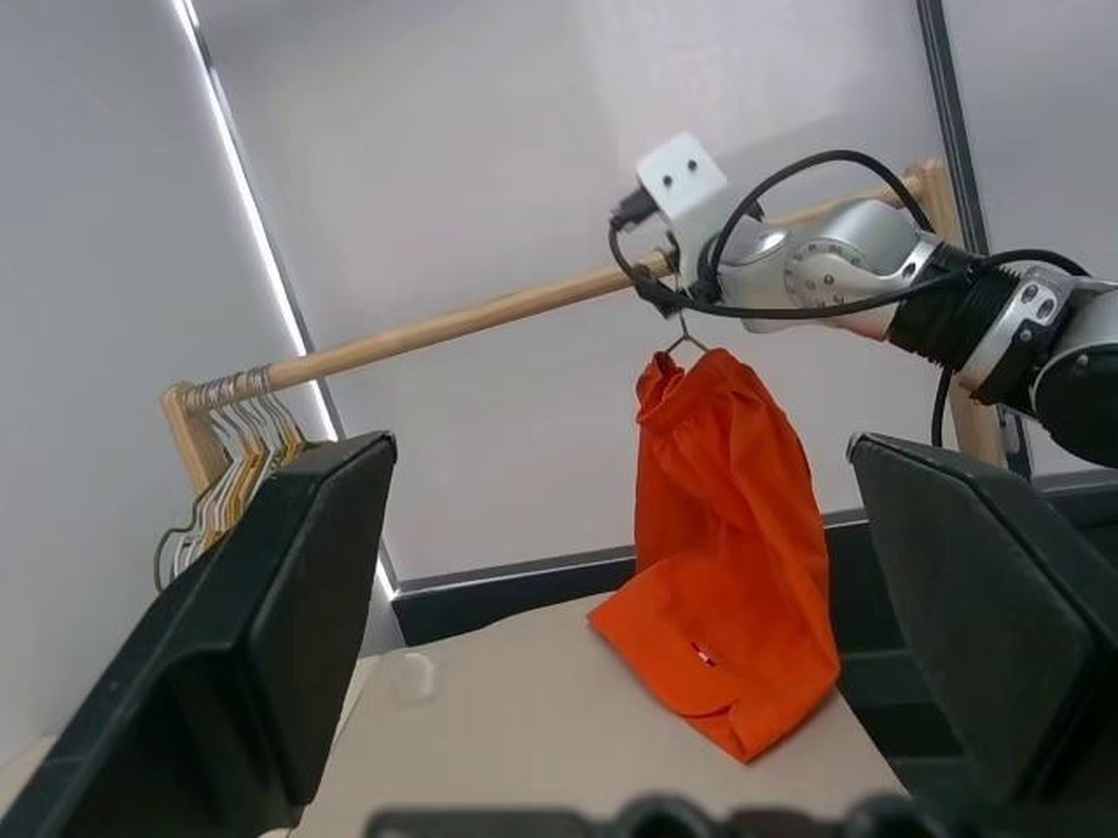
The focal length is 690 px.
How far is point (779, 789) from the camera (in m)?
0.396
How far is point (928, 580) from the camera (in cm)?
8.6
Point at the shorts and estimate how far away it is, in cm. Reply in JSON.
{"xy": [734, 524], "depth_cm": 58.7}
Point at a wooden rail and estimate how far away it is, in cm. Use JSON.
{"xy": [507, 318], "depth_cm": 67.1}
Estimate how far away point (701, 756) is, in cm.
44.3
